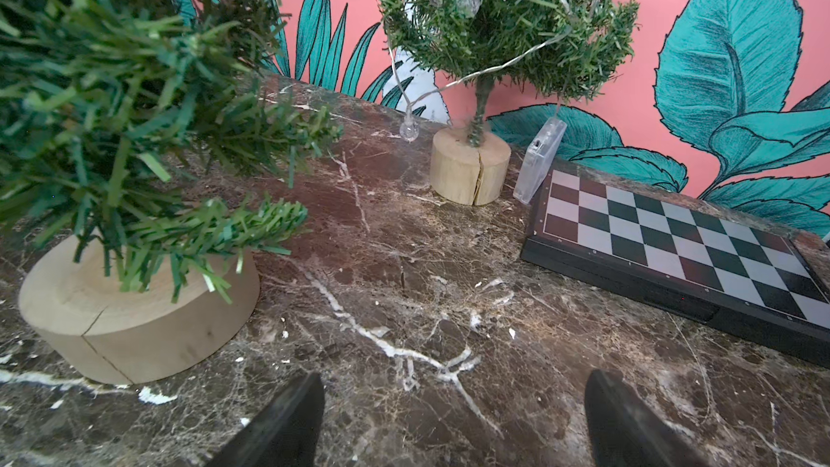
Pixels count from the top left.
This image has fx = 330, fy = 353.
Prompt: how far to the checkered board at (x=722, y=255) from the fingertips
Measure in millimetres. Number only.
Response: 353

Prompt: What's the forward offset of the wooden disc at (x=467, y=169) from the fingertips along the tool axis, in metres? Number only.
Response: 0.272

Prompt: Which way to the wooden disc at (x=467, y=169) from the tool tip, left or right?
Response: right

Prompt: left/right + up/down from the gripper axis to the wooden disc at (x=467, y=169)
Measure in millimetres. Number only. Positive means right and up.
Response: [18, -37]

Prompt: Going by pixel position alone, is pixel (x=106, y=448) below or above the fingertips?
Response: below

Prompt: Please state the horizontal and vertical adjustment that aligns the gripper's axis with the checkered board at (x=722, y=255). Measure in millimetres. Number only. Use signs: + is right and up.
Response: [269, -96]

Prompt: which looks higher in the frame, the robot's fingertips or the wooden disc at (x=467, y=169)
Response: the wooden disc at (x=467, y=169)

